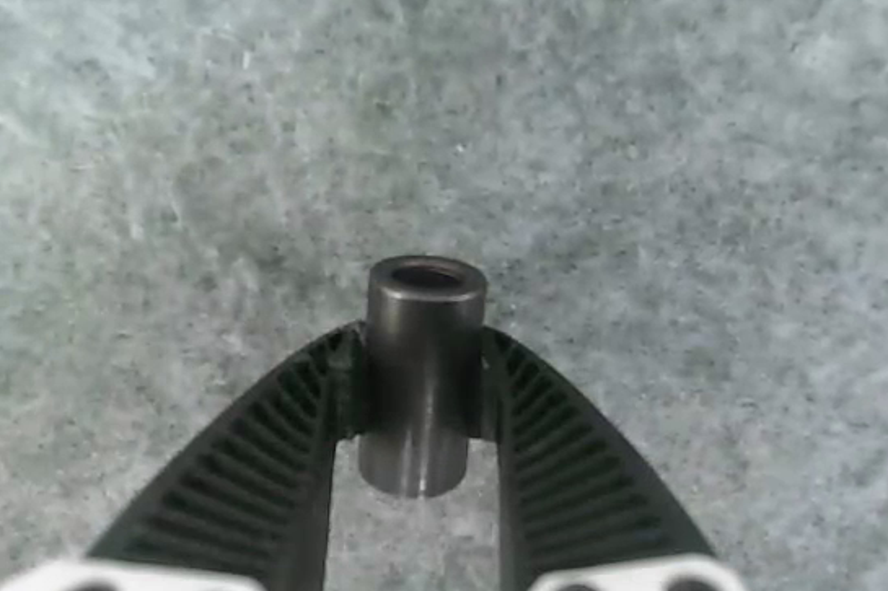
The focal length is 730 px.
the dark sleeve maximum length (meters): 0.04
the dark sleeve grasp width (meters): 0.02
